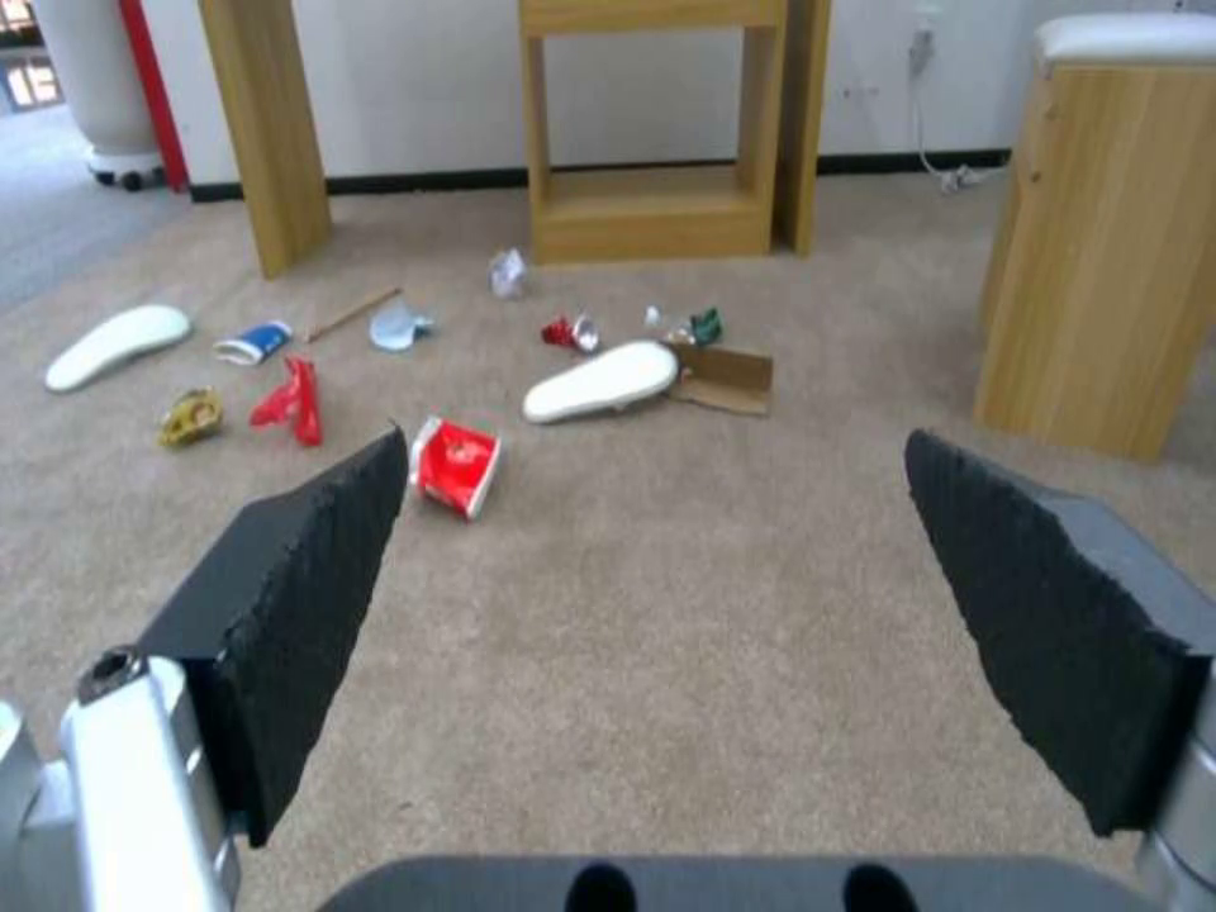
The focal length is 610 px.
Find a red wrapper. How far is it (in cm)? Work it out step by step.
Position in the image: (454, 460)
Opposite edges: (437, 500), (466, 428)
Span in the image = sqrt((466 - 437)^2 + (500 - 428)^2) = 78 px
Real span ≈ 11.0 cm
Distance from the camera = focal length * real span / span in the image = 610 * 11.0 / 78 = 86.0 cm
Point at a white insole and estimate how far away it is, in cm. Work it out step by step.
Position in the image: (631, 371)
Opposite edges: (523, 405), (675, 359)
Span in the image = sqrt((675 - 523)^2 + (405 - 359)^2) = 159 px
Real span ≈ 25.4 cm
Distance from the camera = focal length * real span / span in the image = 610 * 25.4 / 159 = 97.4 cm
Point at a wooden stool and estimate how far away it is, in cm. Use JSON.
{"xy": [1100, 293], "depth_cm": 80.7}
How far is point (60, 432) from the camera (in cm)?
101.7
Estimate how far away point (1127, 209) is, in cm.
76.6
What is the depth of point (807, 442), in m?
0.923
